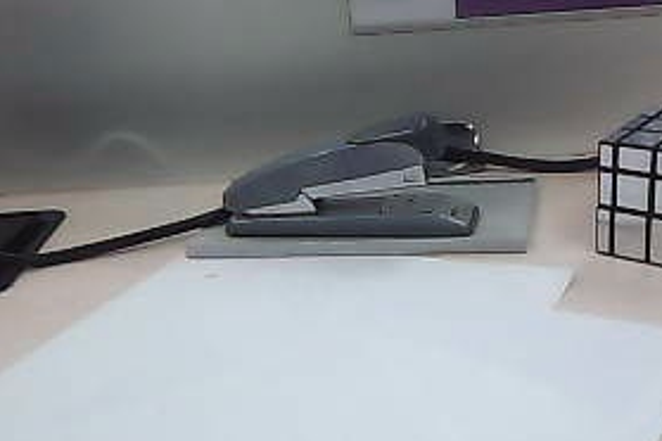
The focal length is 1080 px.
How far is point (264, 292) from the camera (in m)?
0.53
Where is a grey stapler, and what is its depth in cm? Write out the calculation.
Pixel: (366, 188)
Opposite edges: (228, 189), (430, 189)
Span in pixels = 430 - 228 = 202 px
True span ≈ 10.8 cm
Distance from the camera = focal length * true span / span in pixels = 1080 * 10.8 / 202 = 57.7 cm
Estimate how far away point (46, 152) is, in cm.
68.0
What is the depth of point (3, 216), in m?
0.64
